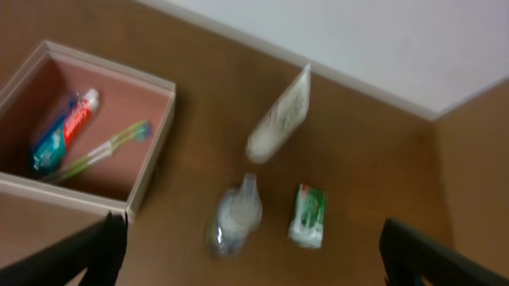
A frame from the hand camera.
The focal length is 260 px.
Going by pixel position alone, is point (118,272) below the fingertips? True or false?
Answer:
True.
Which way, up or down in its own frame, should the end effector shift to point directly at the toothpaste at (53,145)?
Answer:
It's down.
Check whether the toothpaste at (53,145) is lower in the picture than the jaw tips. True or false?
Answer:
False.
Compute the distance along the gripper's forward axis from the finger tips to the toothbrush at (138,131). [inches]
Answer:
13.1 in forward.
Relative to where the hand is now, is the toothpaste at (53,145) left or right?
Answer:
Left, that's it.
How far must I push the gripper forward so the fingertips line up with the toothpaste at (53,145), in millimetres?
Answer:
Still 269 mm.
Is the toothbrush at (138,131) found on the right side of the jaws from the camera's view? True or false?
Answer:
false
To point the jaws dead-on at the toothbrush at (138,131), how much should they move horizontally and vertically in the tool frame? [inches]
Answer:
It's 7.7 in left and 3.7 in down.
